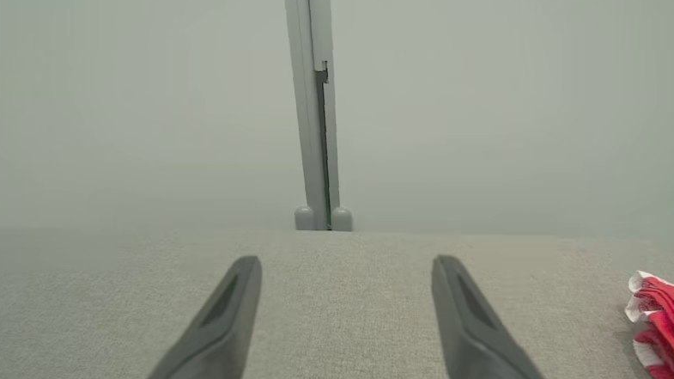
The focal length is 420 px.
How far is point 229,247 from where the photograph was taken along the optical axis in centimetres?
45.7

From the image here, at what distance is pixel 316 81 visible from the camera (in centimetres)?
73.2

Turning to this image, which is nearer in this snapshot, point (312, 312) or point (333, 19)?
point (312, 312)

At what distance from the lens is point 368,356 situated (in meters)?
0.292

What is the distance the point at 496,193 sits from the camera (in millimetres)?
750

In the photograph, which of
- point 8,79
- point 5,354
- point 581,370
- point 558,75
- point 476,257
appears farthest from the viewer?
point 8,79

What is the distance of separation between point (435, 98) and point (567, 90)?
0.198 meters

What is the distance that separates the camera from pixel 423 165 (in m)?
0.750

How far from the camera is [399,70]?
2.266ft

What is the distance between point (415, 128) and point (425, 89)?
65 mm

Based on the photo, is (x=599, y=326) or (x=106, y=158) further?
(x=106, y=158)

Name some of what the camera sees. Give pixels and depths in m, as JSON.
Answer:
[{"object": "grey post", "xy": [303, 57], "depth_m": 0.709}]

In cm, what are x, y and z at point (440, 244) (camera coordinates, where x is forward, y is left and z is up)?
(45.1, -10.9, -6.0)

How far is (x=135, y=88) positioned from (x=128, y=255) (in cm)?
42.6

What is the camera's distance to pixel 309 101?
2.425 feet

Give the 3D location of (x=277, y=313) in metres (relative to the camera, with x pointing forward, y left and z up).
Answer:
(0.339, 0.050, -0.102)

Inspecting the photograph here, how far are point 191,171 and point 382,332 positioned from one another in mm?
613

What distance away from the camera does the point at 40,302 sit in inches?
14.53
